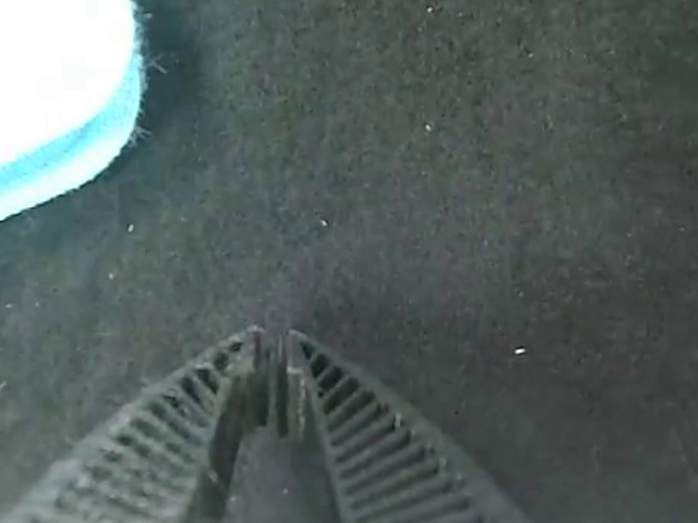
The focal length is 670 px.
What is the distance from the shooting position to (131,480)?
0.092 m

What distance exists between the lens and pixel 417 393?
155 mm

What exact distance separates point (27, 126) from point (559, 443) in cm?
14.0

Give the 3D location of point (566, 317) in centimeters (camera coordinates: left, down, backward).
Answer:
(-4.9, 1.3, -15.5)

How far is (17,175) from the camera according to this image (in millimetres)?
150

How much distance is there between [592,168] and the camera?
0.155 metres

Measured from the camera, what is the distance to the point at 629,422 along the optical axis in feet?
0.503

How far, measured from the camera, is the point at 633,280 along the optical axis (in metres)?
0.155

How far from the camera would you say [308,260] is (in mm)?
156

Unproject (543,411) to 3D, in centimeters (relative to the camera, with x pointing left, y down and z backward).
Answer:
(-4.3, 3.3, -15.4)

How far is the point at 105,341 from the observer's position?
0.155 meters

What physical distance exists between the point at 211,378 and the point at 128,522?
3.4 centimetres

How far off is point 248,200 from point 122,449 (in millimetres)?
72

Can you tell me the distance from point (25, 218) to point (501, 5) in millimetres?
121

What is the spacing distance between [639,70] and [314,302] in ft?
0.297

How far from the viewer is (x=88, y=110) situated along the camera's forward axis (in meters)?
0.151

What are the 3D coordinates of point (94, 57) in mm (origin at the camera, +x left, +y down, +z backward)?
(59, -47, -152)
